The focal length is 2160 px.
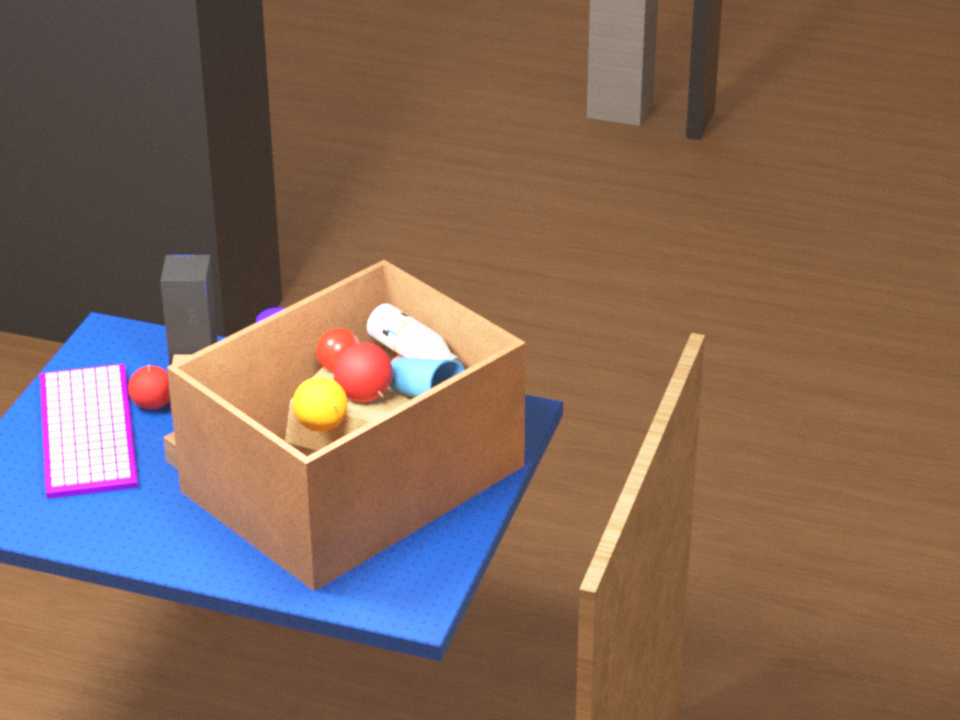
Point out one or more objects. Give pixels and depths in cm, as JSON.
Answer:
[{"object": "bottle", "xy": [407, 335], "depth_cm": 312.1}]

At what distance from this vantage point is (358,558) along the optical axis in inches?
116.91

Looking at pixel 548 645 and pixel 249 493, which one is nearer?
pixel 249 493

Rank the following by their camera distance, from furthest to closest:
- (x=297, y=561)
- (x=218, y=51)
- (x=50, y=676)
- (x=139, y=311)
1. (x=139, y=311)
2. (x=218, y=51)
3. (x=50, y=676)
4. (x=297, y=561)

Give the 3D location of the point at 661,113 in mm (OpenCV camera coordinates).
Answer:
(449, -609, 5328)

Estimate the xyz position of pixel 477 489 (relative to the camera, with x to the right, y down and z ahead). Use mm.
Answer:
(-4, 186, 3098)

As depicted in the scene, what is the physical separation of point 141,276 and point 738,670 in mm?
1473

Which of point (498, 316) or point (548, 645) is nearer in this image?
point (548, 645)

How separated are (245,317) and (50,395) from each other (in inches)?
47.19

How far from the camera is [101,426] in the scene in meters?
3.210

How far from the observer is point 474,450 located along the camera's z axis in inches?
120.19

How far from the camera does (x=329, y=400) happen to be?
2.939 metres

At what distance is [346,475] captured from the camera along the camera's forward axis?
287.4 centimetres

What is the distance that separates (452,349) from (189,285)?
40.6 cm

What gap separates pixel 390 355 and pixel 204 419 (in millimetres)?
411

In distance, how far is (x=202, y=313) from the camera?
127.27 inches

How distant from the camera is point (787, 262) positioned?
476.7 cm

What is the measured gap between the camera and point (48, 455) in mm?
3157
